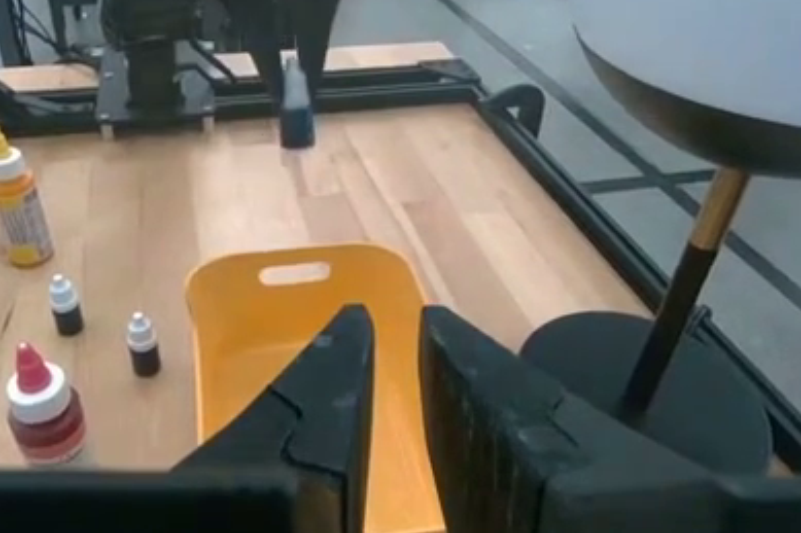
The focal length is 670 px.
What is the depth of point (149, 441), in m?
0.41
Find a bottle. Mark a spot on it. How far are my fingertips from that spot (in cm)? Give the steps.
Where the fingertips would meet: pixel (391, 350), depth ≈ 10.9 cm
Bottle: pixel (295, 116), depth ≈ 35.3 cm
Forward = object depth - fingertip depth = 35.3 - 10.9 = 24.4 cm
Right of the fingertips ≈ -2.7 cm
Down from the fingertips ≈ -8.2 cm
Total distance = √(forward² + right² + down²) = √(24.4² + (-2.7)² + (-8.2)²) = 25.9 cm
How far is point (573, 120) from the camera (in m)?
2.74
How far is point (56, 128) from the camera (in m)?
0.71
